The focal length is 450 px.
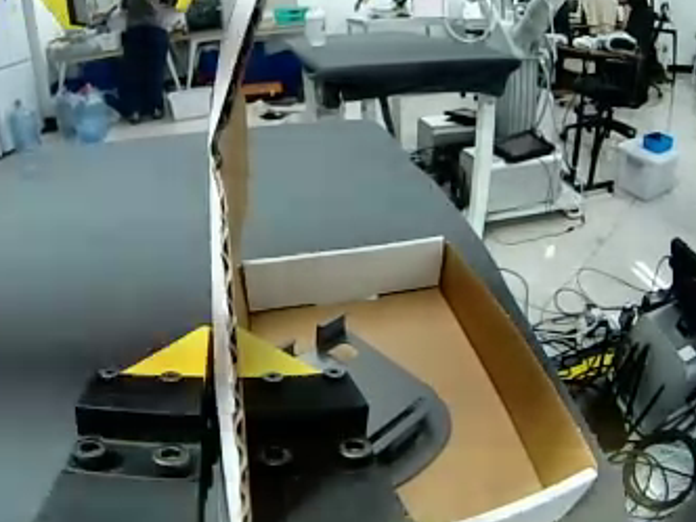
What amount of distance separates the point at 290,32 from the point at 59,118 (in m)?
2.410

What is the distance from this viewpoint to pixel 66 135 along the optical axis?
3.370 m

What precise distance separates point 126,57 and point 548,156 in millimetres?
3871

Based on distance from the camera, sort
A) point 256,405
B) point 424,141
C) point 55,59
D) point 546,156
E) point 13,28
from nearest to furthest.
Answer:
point 256,405 < point 546,156 < point 424,141 < point 13,28 < point 55,59

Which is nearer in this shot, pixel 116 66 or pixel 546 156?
pixel 546 156

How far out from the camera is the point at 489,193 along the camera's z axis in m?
1.740

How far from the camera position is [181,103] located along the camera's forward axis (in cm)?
368.8

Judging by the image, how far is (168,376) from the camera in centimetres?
8.5

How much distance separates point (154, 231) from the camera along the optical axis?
0.387 meters

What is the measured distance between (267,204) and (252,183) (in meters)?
0.059

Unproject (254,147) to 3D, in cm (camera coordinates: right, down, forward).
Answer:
(-12.8, -15.7, 58.8)

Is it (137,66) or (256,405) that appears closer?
(256,405)

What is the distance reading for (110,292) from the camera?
12.02 inches

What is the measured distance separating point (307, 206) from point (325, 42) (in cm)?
157.6

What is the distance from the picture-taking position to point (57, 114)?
3329mm

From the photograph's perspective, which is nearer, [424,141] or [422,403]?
[422,403]

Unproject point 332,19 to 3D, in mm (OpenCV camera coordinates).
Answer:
(-64, -2564, 4286)

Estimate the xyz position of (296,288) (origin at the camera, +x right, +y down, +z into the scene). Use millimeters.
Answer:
(-33, 18, 290)

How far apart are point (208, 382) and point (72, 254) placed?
34.1cm

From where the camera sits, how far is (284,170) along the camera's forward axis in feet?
1.678

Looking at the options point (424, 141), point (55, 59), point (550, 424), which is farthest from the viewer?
point (55, 59)

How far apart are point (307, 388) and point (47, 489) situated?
17.7 cm

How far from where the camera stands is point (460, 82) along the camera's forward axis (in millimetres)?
1318
